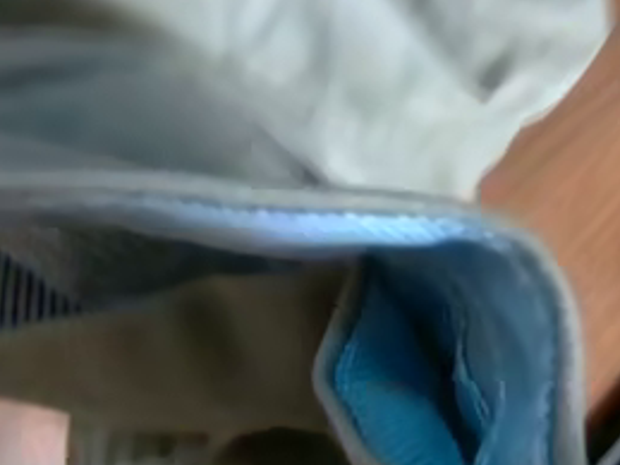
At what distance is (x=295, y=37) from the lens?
1.021 ft

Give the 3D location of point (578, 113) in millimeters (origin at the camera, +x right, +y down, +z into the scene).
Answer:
(130, -58, 362)

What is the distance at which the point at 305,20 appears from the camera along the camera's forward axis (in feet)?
1.02

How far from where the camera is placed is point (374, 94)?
323mm

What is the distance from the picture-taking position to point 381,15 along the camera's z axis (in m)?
0.32

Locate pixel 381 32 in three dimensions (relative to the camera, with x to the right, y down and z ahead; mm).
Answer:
(30, -83, 321)

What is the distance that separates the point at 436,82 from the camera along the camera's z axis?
0.33 meters

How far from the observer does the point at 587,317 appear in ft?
1.17

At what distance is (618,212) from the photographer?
366mm

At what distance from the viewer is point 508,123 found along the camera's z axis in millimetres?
344

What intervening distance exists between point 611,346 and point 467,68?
15.2 centimetres

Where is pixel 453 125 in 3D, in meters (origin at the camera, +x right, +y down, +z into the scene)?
(0.063, -0.047, 0.335)

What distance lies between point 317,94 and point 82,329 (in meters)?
0.14

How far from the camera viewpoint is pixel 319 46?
31.4cm
